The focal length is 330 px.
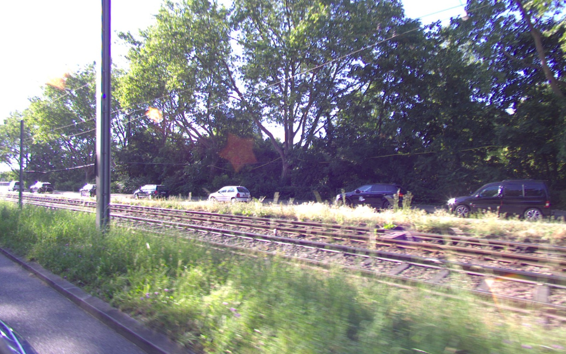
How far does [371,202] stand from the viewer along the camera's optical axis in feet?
60.3

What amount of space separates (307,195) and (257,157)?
28.3 feet

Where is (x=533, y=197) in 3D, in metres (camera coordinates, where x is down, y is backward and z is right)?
(0.85, -14.14, 10.63)

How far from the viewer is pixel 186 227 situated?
35.0 feet

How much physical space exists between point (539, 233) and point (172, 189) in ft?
118

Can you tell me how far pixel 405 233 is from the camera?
29.8ft

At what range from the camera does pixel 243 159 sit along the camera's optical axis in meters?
33.3

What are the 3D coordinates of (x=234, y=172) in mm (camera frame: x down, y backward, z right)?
(-503, -33991, -5016)

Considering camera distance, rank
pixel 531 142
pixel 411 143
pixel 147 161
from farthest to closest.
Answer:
pixel 147 161 > pixel 411 143 > pixel 531 142

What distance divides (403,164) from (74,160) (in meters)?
63.2

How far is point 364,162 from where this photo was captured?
23.6m

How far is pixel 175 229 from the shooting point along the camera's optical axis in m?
10.9

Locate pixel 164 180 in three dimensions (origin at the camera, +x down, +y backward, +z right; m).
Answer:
(0.42, -40.05, -14.46)

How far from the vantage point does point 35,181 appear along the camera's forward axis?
2785 inches

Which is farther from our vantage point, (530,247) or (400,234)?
(400,234)

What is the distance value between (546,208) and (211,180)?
98.2ft

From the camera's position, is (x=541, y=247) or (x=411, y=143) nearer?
(x=541, y=247)

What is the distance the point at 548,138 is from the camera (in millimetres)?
17794

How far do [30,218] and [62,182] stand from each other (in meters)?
63.4

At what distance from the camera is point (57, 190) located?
6195 centimetres

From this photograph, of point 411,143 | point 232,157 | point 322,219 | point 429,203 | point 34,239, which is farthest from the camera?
point 232,157

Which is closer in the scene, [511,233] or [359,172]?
[511,233]

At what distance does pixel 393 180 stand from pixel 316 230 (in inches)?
583
